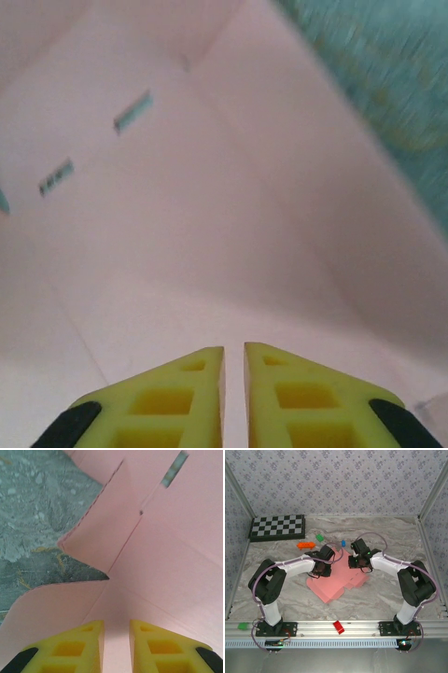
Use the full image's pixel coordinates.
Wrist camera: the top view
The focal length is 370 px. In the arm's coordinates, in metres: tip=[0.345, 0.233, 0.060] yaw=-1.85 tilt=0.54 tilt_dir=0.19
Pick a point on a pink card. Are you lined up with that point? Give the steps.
Pink card: pixel (172, 241)
Where the gripper would land: (265, 323)
Error right in the image ≈ -0.036 m
Error up in the image ≈ 0.031 m
Image right, in the arm's axes = (cos(yaw), sin(yaw)) = (cos(-1.85), sin(-1.85)) = (-0.276, -0.961)
Image up, in the arm's axes = (-sin(yaw), cos(yaw)) = (0.961, -0.276)
Move = error right · image right + error up · image up = -0.036 · (-0.276, -0.961) + 0.031 · (0.961, -0.276) = (0.040, 0.026) m
Goal = tip + move = (0.345, 0.233) + (0.040, 0.026) = (0.385, 0.259) m
Distance to move = √(0.040² + 0.026²) = 0.048 m
Lined up (within 0.02 m)? 0.048 ≥ 0.02, so no
